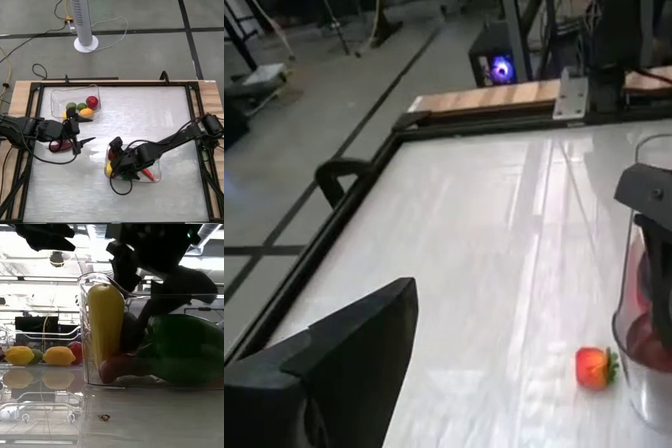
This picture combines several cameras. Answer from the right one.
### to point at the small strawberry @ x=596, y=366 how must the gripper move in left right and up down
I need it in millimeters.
right 61 mm and down 158 mm

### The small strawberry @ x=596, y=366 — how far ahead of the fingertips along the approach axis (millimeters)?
around 168 mm

